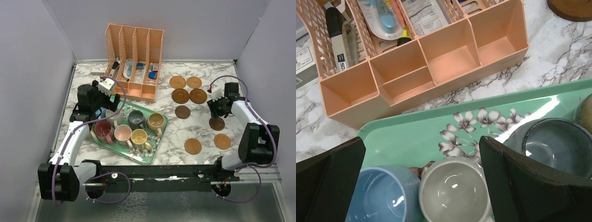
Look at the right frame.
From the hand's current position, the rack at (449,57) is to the right.
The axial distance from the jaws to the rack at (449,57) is 219mm.
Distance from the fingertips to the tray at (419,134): 189mm.
